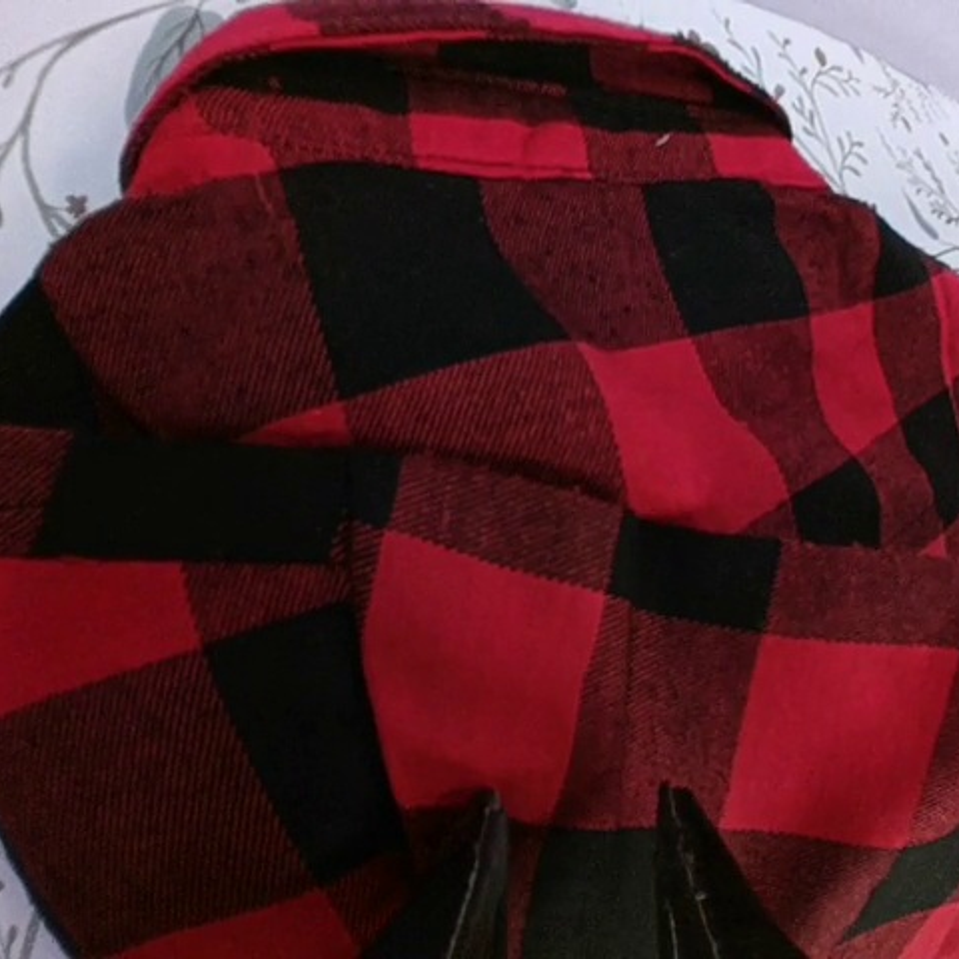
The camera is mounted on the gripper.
Give the end-effector-frame move to the flannel, all three parts. A rough figure will do. left: 2cm, up: 5cm, forward: 3cm
